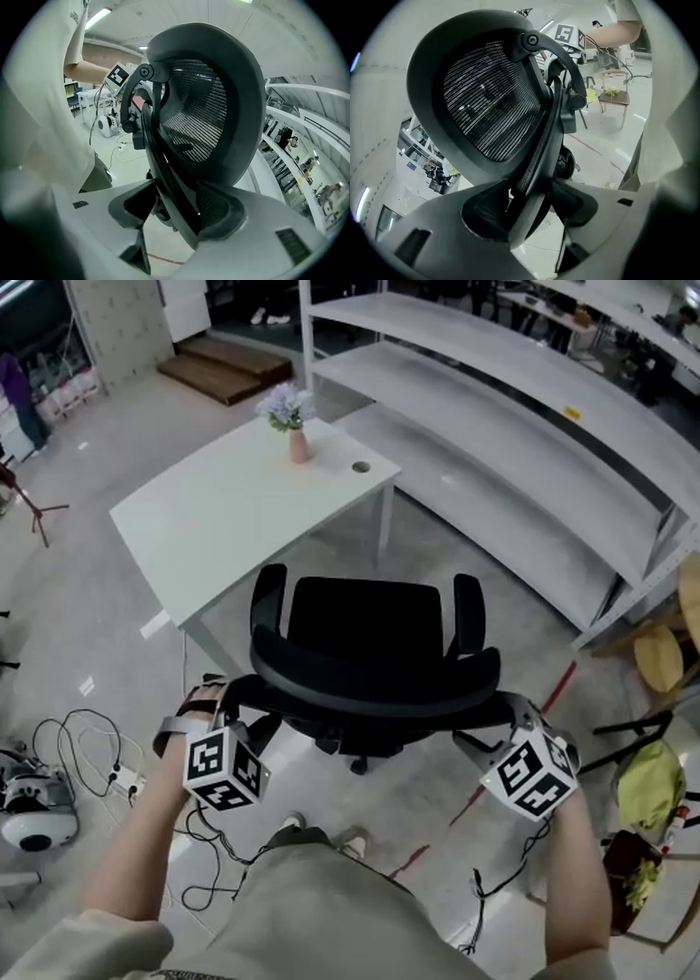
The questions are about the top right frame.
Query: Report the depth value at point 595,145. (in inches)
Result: Approximately 38.1 inches.
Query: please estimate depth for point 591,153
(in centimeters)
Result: Approximately 94.7 centimeters.
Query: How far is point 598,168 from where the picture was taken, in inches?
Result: Approximately 31.0 inches.
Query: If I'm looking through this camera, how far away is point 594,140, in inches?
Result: Approximately 39.7 inches.
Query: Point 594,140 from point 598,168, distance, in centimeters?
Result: Approximately 41.8 centimeters.
